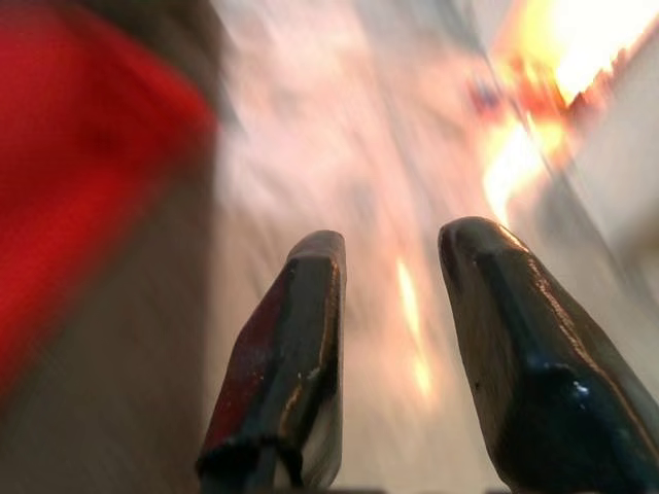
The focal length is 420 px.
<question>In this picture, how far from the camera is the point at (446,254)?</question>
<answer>About 9.4 centimeters from the camera.</answer>
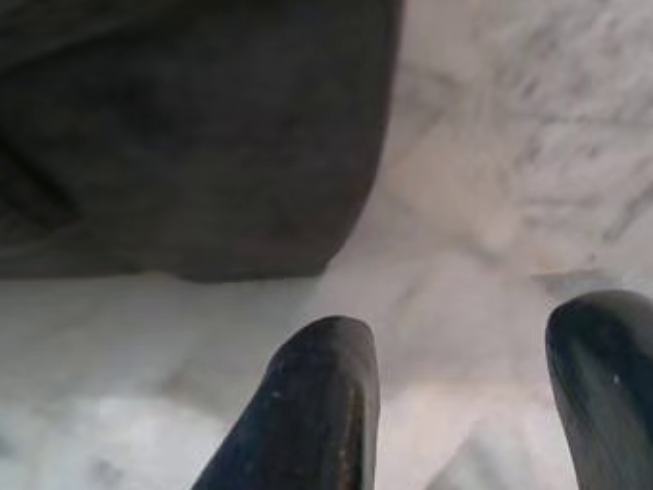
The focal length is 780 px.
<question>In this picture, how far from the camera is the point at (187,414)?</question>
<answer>About 72.2 centimeters from the camera.</answer>
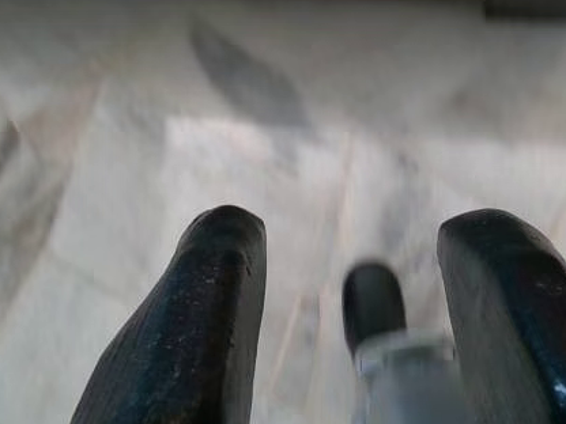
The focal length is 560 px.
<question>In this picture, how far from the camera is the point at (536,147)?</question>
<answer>About 64.5 centimeters from the camera.</answer>
